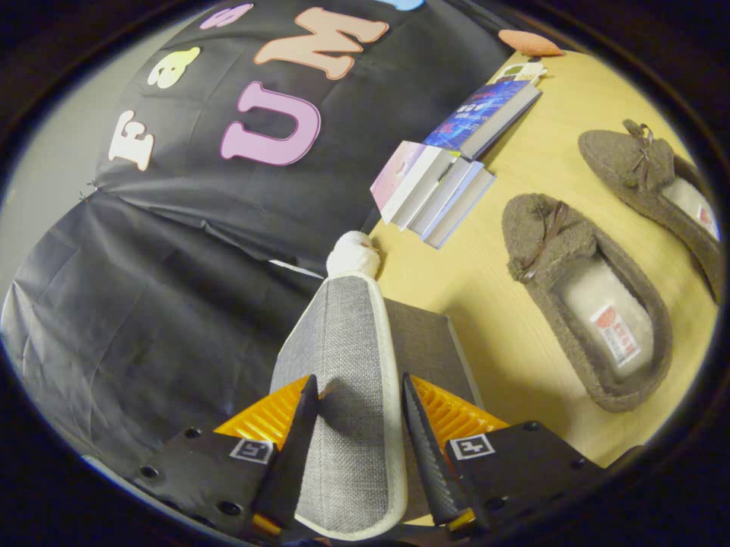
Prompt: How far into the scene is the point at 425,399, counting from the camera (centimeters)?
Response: 10.6

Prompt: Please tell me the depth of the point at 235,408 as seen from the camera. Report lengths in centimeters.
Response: 45.7

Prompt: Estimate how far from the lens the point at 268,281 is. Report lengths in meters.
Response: 0.782

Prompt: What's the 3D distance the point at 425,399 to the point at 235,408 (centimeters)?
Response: 57.5

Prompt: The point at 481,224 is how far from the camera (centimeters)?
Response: 32.8

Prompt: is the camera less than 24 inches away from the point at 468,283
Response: Yes.

